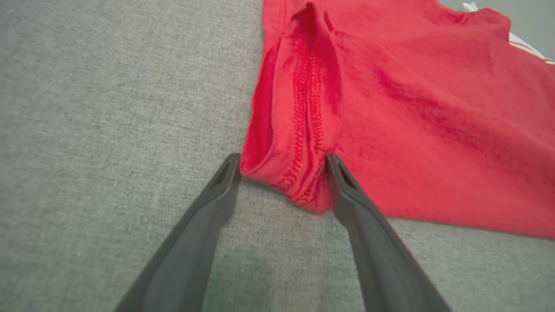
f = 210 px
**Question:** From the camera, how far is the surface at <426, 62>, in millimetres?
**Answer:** Roughly 155 mm.

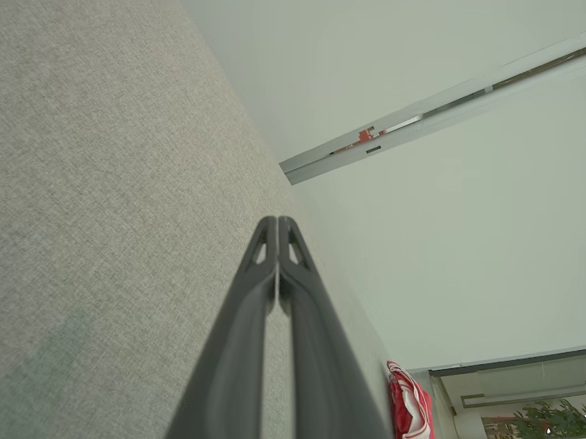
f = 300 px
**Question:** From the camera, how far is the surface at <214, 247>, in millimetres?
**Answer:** Roughly 230 mm.

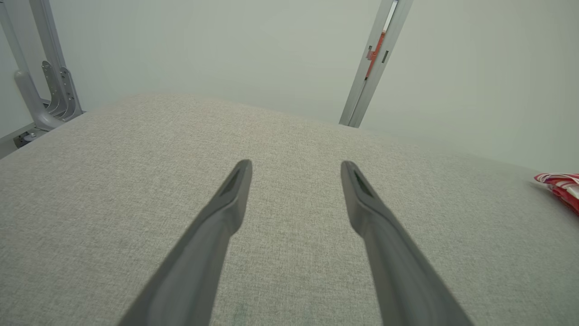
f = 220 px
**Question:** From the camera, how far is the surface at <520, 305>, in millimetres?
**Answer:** Roughly 194 mm.

